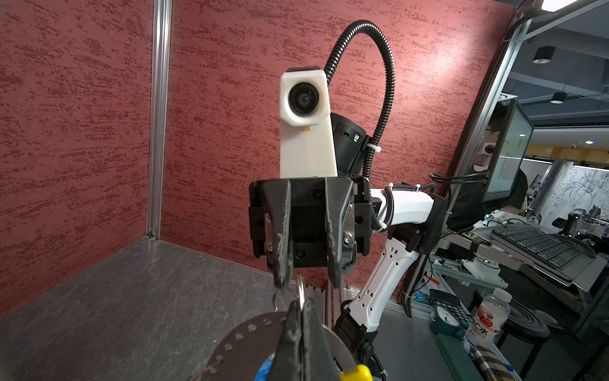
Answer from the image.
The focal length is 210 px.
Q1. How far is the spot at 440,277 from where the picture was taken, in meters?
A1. Approximately 1.084m.

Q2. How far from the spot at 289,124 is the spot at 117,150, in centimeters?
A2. Approximately 73.7cm.

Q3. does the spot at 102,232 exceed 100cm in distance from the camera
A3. Nope.

